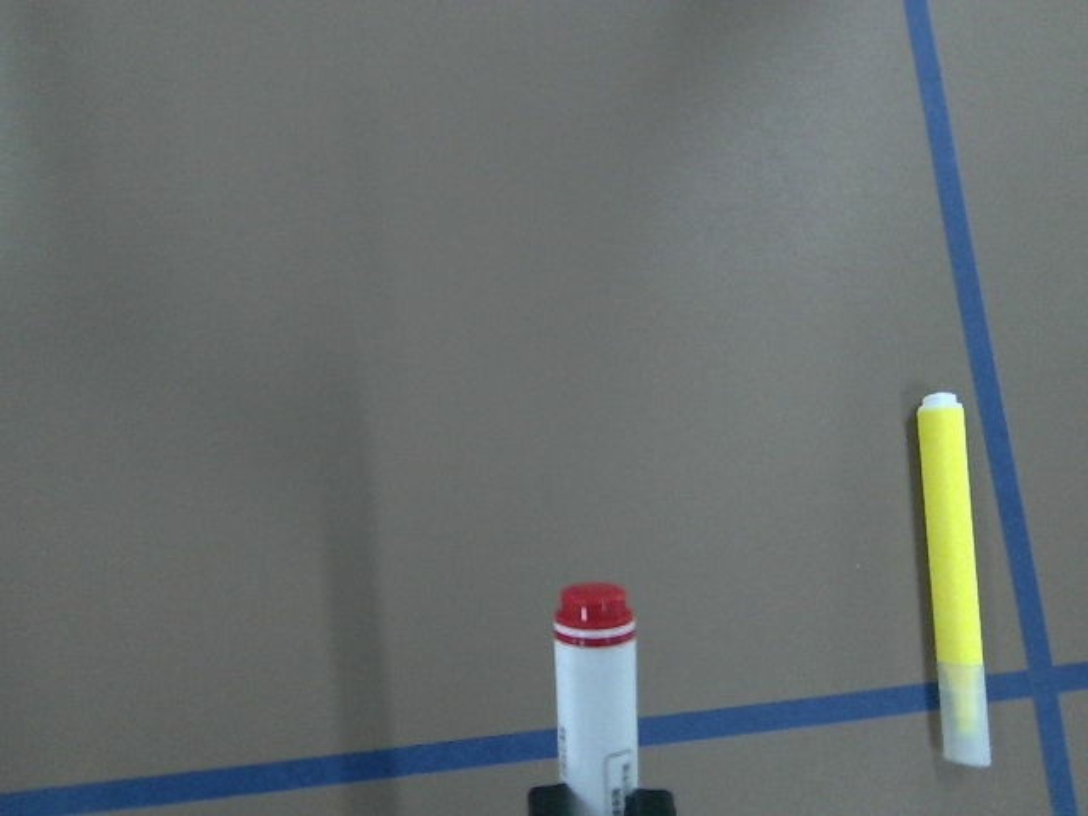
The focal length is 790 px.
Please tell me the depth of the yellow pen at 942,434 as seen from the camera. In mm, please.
Around 299 millimetres.
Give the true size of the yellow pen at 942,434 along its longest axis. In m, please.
Around 0.139 metres.
